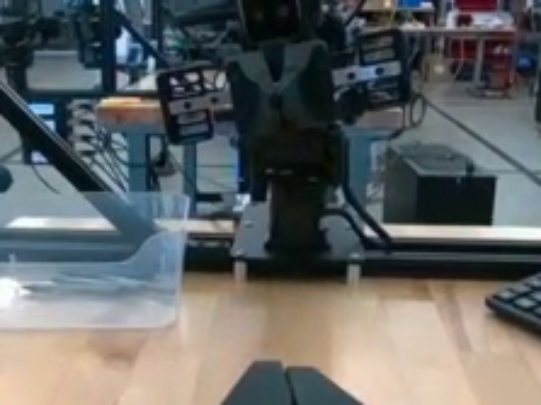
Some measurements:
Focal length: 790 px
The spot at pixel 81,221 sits 71.3 centimetres from the camera.
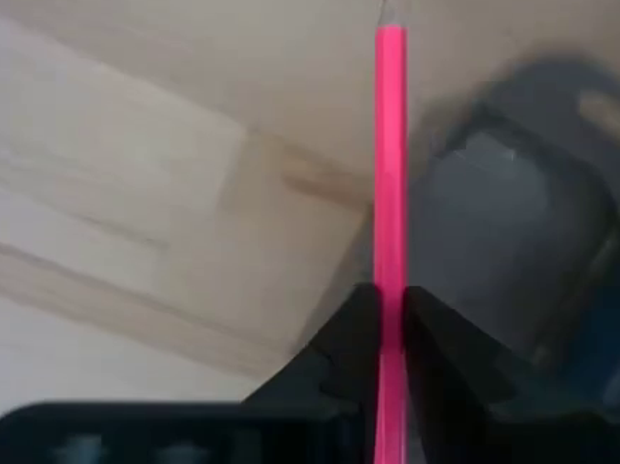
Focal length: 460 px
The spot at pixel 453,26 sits 20.5 centimetres from the camera.
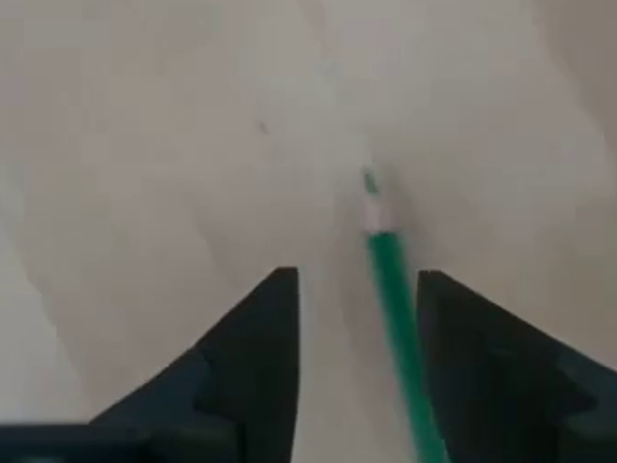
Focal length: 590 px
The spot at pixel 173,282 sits 14.8 centimetres from the camera.
